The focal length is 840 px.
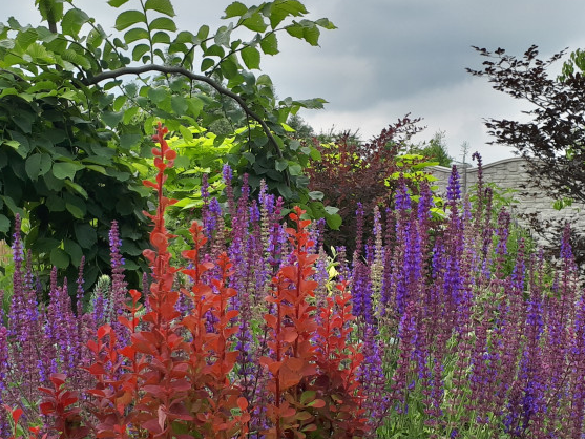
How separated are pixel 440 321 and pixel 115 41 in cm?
259

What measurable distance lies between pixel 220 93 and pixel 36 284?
1.42m

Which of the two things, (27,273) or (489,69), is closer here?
(27,273)

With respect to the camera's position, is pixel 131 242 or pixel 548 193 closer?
pixel 131 242

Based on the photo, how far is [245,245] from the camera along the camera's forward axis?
2.45 metres

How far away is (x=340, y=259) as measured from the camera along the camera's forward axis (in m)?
2.84

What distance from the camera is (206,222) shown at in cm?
330

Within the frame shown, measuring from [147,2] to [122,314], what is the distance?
2.96m

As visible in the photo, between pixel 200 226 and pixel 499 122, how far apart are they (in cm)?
840

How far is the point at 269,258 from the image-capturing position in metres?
2.80

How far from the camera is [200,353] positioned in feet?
4.44

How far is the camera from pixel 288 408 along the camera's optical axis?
1.38 m

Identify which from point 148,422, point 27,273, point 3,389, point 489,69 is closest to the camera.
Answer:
point 148,422

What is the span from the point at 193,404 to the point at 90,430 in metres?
0.27

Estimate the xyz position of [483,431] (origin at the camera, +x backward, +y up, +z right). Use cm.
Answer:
(-231, -58, 53)

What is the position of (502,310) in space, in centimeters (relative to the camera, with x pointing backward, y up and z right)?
(-292, -32, 73)

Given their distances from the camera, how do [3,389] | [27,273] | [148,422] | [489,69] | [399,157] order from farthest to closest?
[399,157], [489,69], [27,273], [3,389], [148,422]

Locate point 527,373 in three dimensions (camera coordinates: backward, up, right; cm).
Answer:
(-245, -45, 68)

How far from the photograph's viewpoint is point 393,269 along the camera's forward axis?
8.81 ft

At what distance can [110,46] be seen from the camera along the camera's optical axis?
14.1ft

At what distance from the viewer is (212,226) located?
10.4 feet

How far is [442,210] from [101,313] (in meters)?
5.51

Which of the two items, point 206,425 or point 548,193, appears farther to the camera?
point 548,193
